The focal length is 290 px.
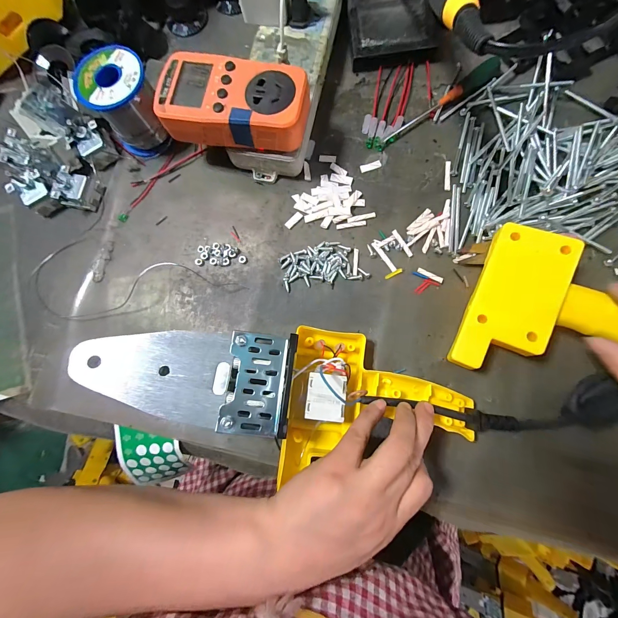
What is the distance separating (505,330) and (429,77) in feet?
0.901

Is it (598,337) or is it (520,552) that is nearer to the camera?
(598,337)

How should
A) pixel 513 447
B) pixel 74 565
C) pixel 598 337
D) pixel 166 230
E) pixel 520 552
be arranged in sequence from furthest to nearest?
pixel 520 552
pixel 166 230
pixel 513 447
pixel 598 337
pixel 74 565

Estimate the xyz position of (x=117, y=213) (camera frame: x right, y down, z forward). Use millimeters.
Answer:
(-200, -100, 301)

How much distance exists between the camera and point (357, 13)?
1.019 ft

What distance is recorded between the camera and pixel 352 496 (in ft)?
0.586

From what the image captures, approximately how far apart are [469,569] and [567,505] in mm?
897

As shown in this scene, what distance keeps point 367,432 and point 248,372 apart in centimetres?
9.9

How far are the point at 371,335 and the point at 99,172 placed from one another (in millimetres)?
330

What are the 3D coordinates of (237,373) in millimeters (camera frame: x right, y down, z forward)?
(-55, 50, 224)

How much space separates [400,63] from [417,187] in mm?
145

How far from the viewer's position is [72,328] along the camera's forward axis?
277mm

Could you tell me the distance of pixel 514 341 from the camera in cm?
22.8

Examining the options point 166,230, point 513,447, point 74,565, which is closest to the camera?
point 74,565

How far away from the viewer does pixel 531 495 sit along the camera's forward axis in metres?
0.238

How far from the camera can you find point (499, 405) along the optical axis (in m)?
0.250

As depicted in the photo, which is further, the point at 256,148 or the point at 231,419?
the point at 256,148

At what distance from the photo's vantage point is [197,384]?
0.219m

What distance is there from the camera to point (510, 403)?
0.249 metres

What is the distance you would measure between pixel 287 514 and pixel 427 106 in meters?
0.385

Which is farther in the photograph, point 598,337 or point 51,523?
point 598,337

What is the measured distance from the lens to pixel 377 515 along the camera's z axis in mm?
182

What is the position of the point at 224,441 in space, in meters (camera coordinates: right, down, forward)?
(-0.076, 0.118, 0.259)
